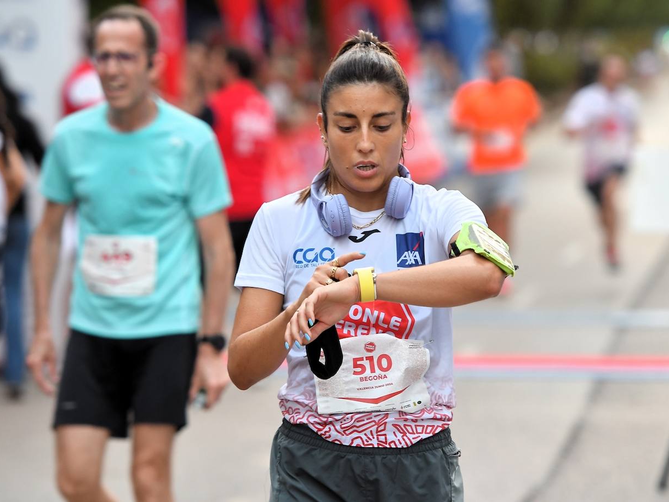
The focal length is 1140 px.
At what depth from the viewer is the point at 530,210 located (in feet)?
54.7

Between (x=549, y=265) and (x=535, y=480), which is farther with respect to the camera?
(x=549, y=265)

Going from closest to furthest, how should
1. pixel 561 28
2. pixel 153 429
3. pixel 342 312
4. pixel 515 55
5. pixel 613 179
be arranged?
pixel 342 312 < pixel 153 429 < pixel 613 179 < pixel 515 55 < pixel 561 28

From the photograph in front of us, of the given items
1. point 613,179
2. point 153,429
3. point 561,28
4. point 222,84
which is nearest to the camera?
point 153,429

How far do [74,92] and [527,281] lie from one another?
592 cm

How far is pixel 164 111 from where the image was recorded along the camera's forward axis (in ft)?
13.7

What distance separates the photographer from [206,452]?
20.3ft

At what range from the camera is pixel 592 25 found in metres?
49.1

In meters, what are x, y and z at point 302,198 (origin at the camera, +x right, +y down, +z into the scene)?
(-0.08, -0.12, 2.71)

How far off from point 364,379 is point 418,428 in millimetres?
184

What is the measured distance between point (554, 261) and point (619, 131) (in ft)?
5.61

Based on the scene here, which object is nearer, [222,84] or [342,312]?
[342,312]

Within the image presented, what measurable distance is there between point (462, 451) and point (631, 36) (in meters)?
57.3

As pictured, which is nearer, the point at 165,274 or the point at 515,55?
the point at 165,274

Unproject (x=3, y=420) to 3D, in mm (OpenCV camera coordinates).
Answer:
(-1958, 1002, 6753)

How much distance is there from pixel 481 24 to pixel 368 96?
52.1ft

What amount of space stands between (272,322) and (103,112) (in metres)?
1.97

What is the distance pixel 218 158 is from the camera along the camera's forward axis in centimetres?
417

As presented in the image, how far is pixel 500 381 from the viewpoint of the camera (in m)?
7.55

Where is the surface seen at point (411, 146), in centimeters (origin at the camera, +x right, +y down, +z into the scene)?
(21, -29, 312)

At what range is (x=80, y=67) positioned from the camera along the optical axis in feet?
22.7

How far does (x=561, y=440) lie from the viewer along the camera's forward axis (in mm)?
6291

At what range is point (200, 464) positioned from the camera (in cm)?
597
